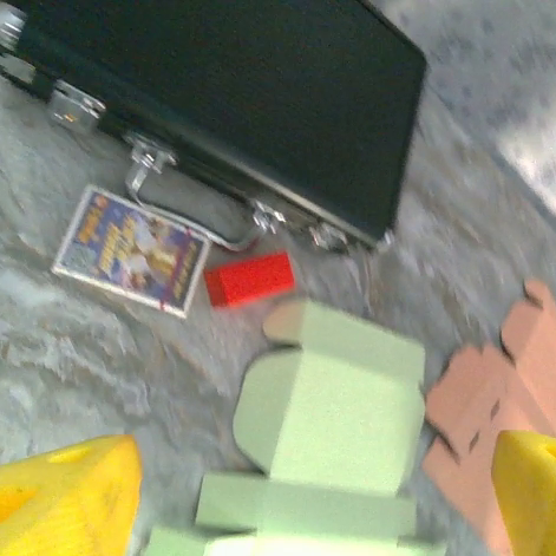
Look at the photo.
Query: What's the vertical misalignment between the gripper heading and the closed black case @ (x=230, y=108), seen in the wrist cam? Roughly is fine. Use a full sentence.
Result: Seen from the wrist camera, the closed black case @ (x=230, y=108) sits off the gripper axis vertically, at 5 centimeters up.
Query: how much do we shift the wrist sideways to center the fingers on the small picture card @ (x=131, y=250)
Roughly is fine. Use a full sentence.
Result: Measured left/right from the fingertips, the small picture card @ (x=131, y=250) sits 12 centimeters left.
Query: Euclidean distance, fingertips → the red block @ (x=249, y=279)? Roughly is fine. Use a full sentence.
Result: From the end effector fingertips to the red block @ (x=249, y=279) it is 26 centimeters.
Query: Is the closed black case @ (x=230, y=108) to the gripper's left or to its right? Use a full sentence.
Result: To center on the closed black case @ (x=230, y=108), the arm must translate left.
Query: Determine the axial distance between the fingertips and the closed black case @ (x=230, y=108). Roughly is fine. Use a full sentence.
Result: To be level with the closed black case @ (x=230, y=108), the gripper must still advance 26 centimeters.
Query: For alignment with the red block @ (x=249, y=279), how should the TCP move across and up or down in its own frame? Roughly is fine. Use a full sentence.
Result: Aligning the claw with the red block @ (x=249, y=279) in the gripper's frame takes 5 centimeters left and 7 centimeters down.
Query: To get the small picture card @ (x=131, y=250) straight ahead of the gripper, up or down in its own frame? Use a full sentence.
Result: In the gripper's frame, pointing straight at the small picture card @ (x=131, y=250) requires the gripper to move down.
